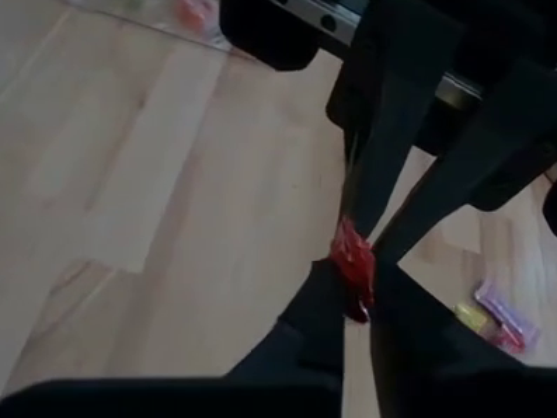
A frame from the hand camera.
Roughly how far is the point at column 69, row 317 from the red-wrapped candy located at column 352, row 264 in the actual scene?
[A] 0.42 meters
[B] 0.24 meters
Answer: B
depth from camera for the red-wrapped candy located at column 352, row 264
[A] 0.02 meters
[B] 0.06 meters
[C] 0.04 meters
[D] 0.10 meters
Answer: D
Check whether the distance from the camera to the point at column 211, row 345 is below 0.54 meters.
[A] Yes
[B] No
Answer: A
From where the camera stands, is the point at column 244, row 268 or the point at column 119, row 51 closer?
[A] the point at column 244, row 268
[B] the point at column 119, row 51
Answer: A
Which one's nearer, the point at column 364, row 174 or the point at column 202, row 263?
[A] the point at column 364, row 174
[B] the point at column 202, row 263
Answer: A
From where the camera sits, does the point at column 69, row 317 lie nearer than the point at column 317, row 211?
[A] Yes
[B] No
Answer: A
